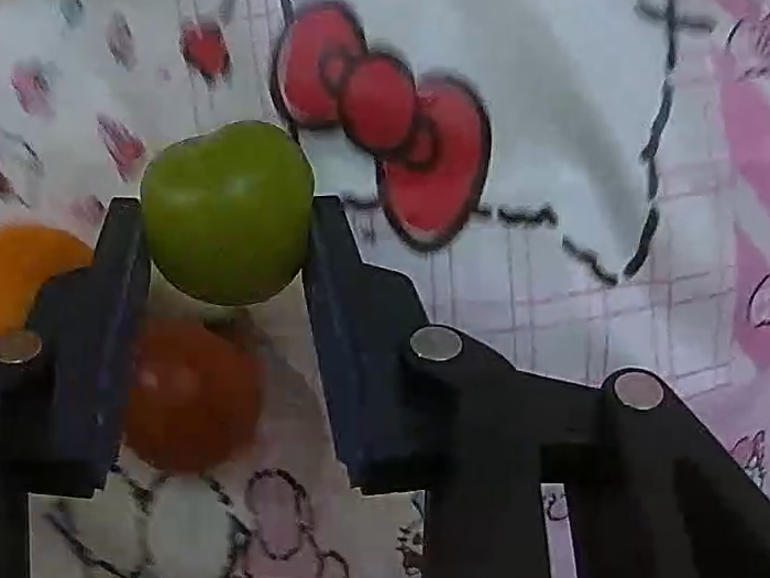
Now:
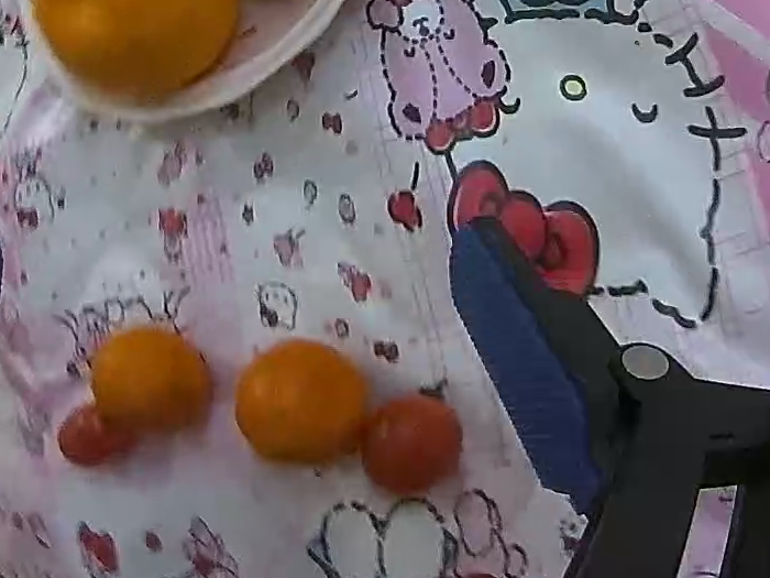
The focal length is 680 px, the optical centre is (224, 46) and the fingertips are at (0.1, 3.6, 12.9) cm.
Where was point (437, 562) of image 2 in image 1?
[221, 556]
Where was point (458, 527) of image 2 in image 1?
[251, 516]
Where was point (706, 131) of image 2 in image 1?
[661, 14]
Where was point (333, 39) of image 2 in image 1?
out of view
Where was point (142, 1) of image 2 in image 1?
out of view
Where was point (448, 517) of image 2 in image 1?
[237, 501]
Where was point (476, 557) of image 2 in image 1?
[278, 560]
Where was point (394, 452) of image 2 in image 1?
[165, 405]
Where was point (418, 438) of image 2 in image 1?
[201, 391]
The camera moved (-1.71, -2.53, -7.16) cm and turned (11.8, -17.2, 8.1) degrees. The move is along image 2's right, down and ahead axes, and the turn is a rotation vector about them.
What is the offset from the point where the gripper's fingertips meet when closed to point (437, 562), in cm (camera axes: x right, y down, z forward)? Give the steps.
Match in image 1: (221, 556)
Lens distortion: too large to triangulate
Depth by eye ≈ 16.7 cm
Right of the camera ≈ 7.0 cm
Down from the camera ≈ 16.9 cm
From the fingertips = (right, down, depth) − fingertips = (7.0, 16.9, 16.7) − (0.1, 3.6, 12.9) = (6.9, 13.3, 3.8) cm
If I closed now, would that point be between the fingertips? no
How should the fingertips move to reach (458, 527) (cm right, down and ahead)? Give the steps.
Match in image 1: (251, 516)
Lens distortion: too large to triangulate
Depth by eye ≈ 16.9 cm
Right of the camera ≈ 7.6 cm
Down from the camera ≈ 15.5 cm
From the fingertips = (right, down, depth) − fingertips = (7.6, 15.5, 16.9) − (0.1, 3.6, 12.9) = (7.5, 11.9, 4.0) cm
If I closed now, would that point be between the fingertips? no
